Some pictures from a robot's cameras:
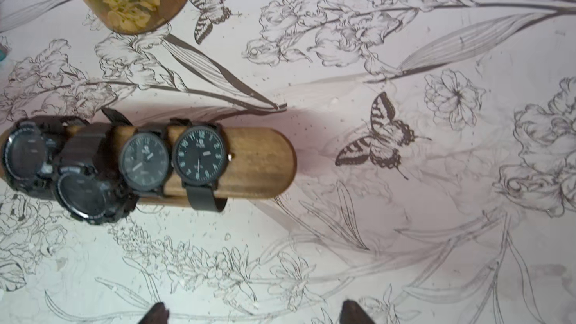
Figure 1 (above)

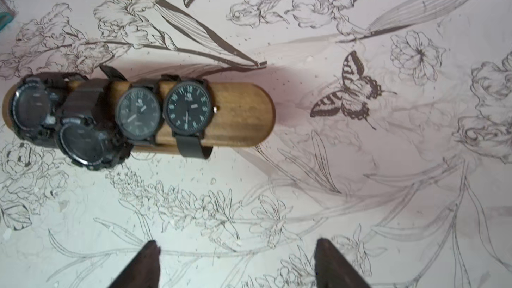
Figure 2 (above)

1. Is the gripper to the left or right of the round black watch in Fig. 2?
right
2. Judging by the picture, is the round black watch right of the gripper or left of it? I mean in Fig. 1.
left
